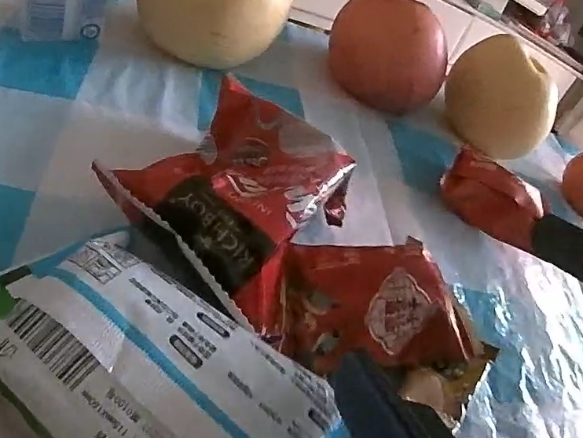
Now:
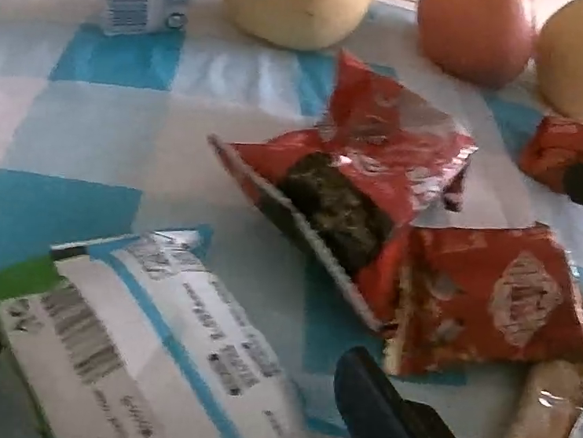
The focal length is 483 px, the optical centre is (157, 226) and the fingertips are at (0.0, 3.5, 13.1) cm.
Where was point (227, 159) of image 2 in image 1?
[108, 183]
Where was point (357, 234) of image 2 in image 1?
[236, 253]
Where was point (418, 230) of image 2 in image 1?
[293, 247]
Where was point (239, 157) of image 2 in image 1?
[119, 182]
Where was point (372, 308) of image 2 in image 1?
[252, 321]
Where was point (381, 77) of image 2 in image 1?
[263, 101]
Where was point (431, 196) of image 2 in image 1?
[309, 214]
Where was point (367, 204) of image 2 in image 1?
[244, 224]
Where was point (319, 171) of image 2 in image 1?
[197, 194]
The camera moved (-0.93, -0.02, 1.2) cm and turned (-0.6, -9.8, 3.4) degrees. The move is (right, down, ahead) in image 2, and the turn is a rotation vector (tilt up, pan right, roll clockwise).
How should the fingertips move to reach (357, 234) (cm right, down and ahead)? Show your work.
Same point in image 1: (236, 253)
Lens distortion: too large to triangulate
Depth by eye ~ 11.9 cm
Right of the camera ~ 5.2 cm
Down from the camera ~ 0.2 cm
From the fingertips = (right, down, depth) - fingertips = (5.2, 0.2, 11.9) - (0.0, 3.5, 13.1) = (5.2, -3.3, -1.2) cm
Between the fingers? no
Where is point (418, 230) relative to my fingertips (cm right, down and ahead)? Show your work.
Same point in image 1: (293, 247)
Lens distortion: too large to triangulate
Depth by eye ~ 13.7 cm
Right of the camera ~ 8.2 cm
Down from the camera ~ 0.1 cm
From the fingertips = (right, down, depth) - fingertips = (8.2, 0.1, 13.7) - (0.0, 3.5, 13.1) = (8.2, -3.4, 0.6) cm
Between the fingers? no
